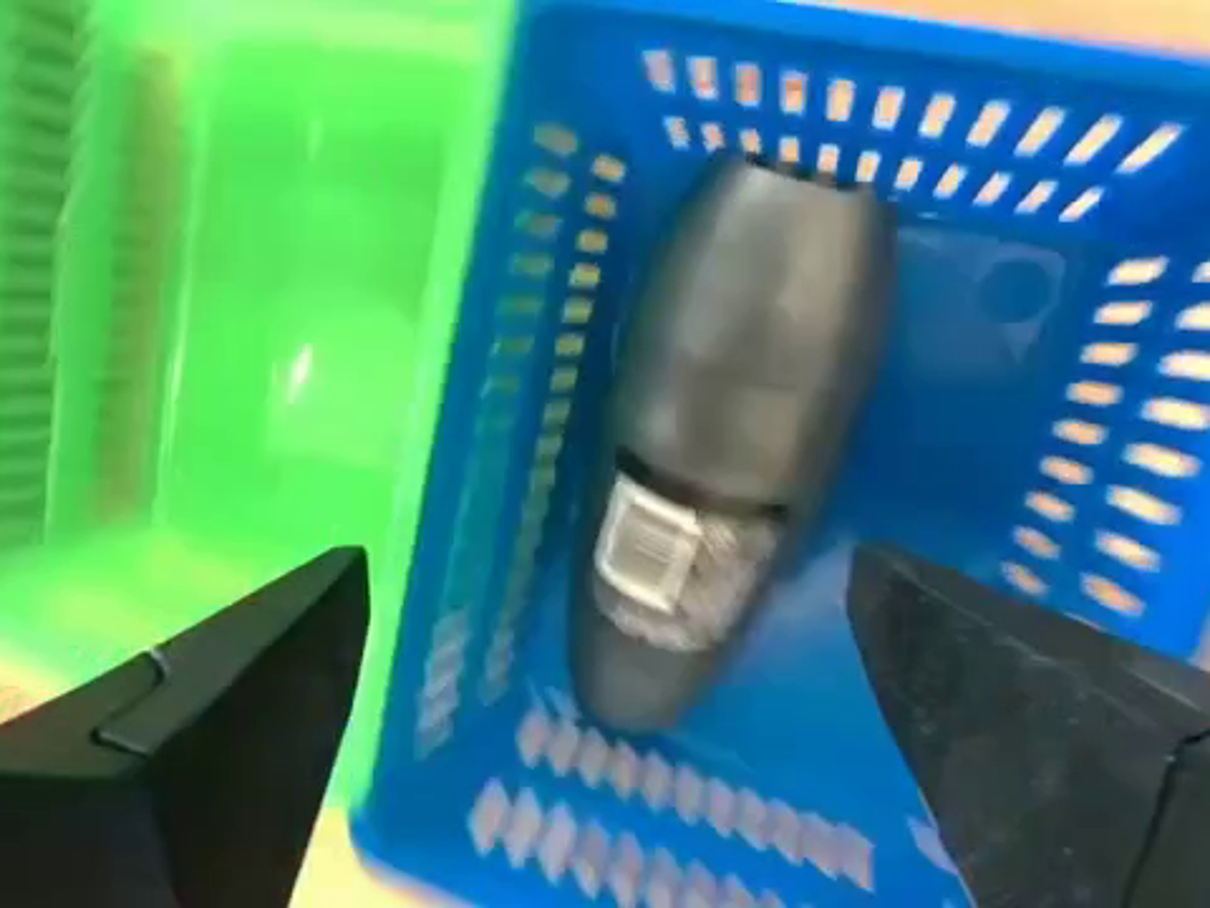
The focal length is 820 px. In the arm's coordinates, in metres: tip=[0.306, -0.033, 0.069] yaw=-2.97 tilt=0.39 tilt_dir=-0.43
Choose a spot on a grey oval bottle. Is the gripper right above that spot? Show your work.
Grey oval bottle: at (719, 417)
Spot straight below the gripper: (688, 527)
Error right in the picture ~ 0.006 m
Error up in the picture ~ 0.020 m
Picture right, in the arm's axes = (cos(yaw), sin(yaw)) = (cos(-2.97), sin(-2.97)) = (-0.985, -0.171)
Picture up, in the arm's axes = (-sin(yaw), cos(yaw)) = (0.171, -0.985)
Move = error right * picture right + error up * picture up = 0.006 * (-0.985, -0.171) + 0.020 * (0.171, -0.985) = (-0.002, -0.021) m
Target = tip + move = (0.306, -0.033) + (-0.002, -0.021) = (0.304, -0.054) m
Length of the move = sqrt((-0.002)**2 + (-0.021)**2) = 0.021 m
Lined up (within 0.02 m)? 0.021 >= 0.02, so no
